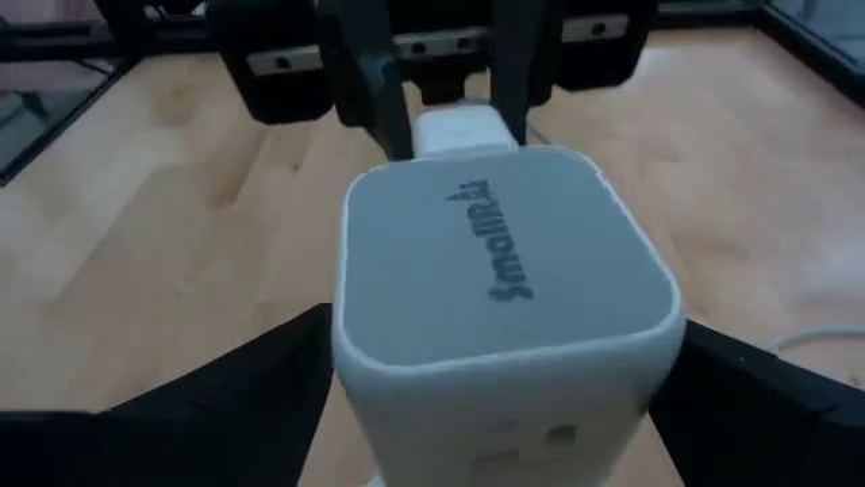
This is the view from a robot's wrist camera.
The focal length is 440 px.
How far vertically does the white power tower at (499, 257) sit from the gripper's forward line, in the gripper's own frame? No need to be exact.
26 mm up
